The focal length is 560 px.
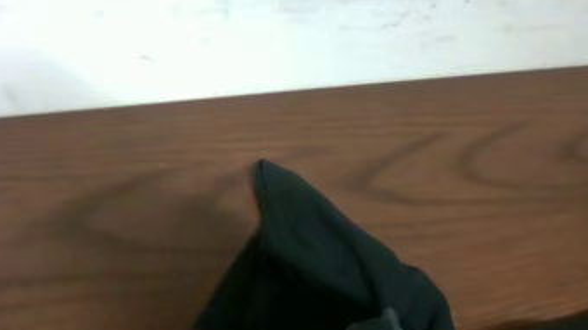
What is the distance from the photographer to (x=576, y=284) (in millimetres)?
384

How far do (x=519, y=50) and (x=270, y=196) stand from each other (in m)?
0.29

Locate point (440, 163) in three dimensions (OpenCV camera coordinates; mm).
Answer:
(120, -1, 448)

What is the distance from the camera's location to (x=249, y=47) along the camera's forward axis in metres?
0.44

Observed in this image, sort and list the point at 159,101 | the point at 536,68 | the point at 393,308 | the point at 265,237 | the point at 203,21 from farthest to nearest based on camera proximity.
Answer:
the point at 536,68, the point at 159,101, the point at 203,21, the point at 265,237, the point at 393,308

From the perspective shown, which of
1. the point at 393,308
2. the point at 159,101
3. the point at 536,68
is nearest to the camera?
the point at 393,308

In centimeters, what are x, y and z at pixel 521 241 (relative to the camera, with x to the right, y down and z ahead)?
(17.3, 5.8, 40.4)

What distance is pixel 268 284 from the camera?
363mm

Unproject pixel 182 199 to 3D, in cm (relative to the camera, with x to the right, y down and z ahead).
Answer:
(-7.5, 2.5, 40.4)

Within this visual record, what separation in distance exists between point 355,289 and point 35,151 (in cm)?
24.1

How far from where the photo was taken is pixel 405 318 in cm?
33.6

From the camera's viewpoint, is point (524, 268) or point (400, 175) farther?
point (400, 175)

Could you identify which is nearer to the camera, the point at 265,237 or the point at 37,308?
the point at 37,308

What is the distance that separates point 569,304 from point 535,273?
32 mm

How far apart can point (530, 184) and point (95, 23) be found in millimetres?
343

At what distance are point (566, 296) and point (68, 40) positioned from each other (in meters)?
0.39

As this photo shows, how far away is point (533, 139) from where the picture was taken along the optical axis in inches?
18.75

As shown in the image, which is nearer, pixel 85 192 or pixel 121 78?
pixel 85 192

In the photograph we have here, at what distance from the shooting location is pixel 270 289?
1.181ft

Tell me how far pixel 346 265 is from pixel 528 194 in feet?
0.58

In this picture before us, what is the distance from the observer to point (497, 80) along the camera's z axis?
0.52 metres

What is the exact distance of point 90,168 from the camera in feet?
1.36

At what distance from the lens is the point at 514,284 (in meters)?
0.38
